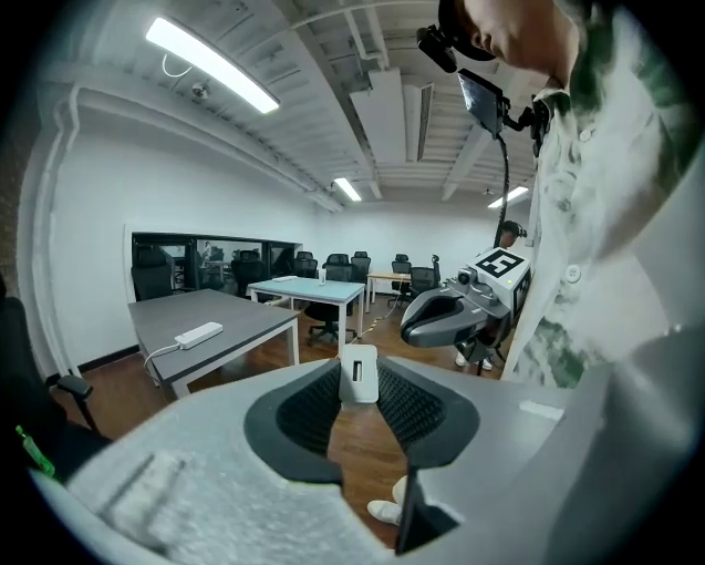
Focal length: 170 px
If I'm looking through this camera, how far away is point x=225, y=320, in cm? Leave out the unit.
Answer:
73.2
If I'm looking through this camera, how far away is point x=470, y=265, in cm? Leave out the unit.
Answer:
21.1
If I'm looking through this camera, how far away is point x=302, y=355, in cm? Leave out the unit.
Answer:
162.7
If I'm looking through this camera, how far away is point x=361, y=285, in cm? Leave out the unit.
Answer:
187.0
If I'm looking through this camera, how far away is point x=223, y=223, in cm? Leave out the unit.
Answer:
187.7
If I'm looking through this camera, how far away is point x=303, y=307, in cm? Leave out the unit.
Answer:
294.0
